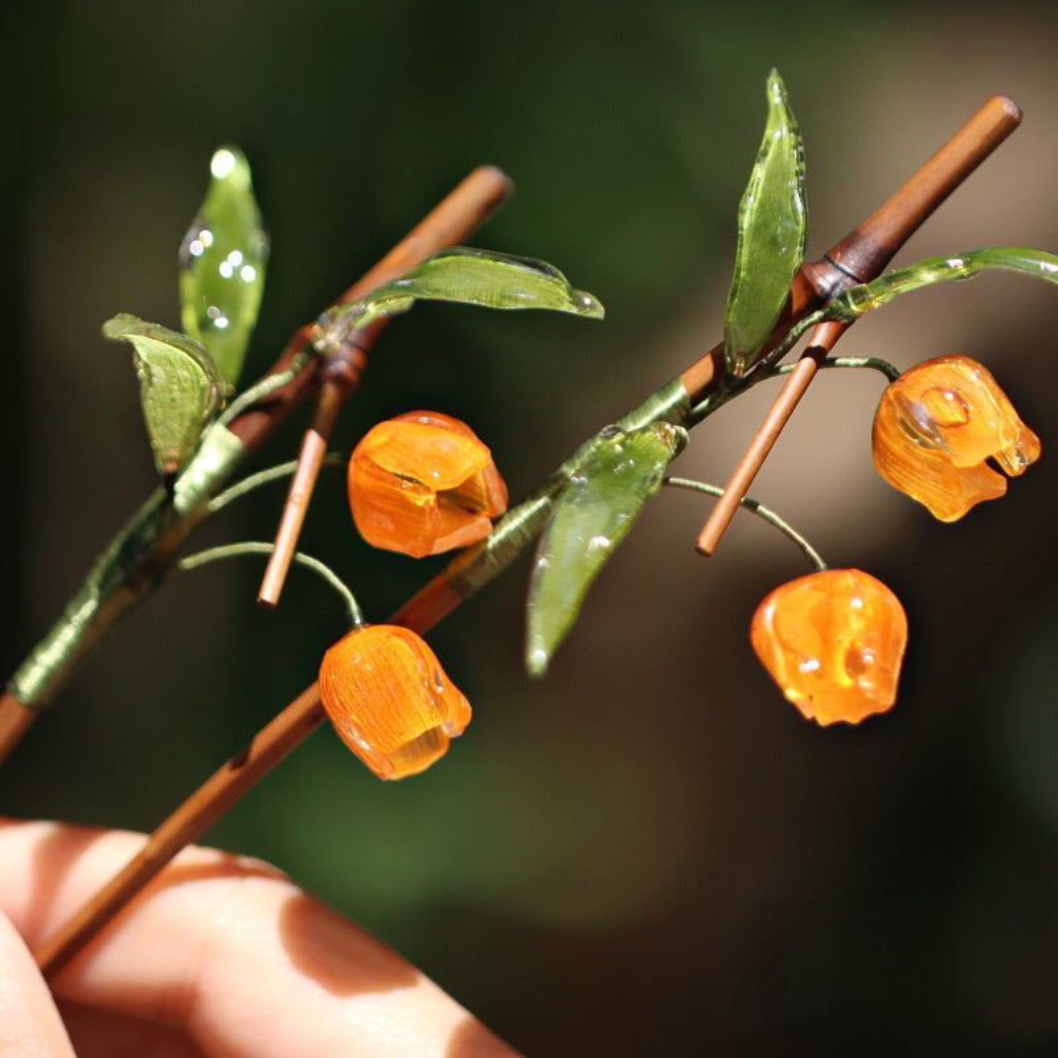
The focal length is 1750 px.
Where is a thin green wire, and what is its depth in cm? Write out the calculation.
Position in the image: (267, 550)
Opposite edges: (181, 558), (355, 597)
Apparent size = sqrt((355 - 181)^2 + (597 - 558)^2) = 178 px
Physical size ≈ 1.4 cm
Depth = focal length * physical size / apparent size = 1750 * 1.4 / 178 = 13.8 cm
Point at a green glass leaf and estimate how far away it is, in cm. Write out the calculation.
Position in the image: (766, 234)
Opposite edges: (742, 374), (776, 73)
Apparent size = sqrt((776 - 742)^2 + (374 - 73)^2) = 303 px
Physical size ≈ 2.2 cm
Depth = focal length * physical size / apparent size = 1750 * 2.2 / 303 = 12.7 cm
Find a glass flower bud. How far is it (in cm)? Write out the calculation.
Position in the image: (950, 435)
Opposite edges: (889, 386), (1005, 483)
Apparent size = sqrt((1005 - 889)^2 + (483 - 386)^2) = 151 px
Physical size ≈ 1.0 cm
Depth = focal length * physical size / apparent size = 1750 * 1.0 / 151 = 11.6 cm
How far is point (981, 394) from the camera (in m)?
0.12
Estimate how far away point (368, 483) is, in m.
0.13
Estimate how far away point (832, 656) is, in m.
0.12
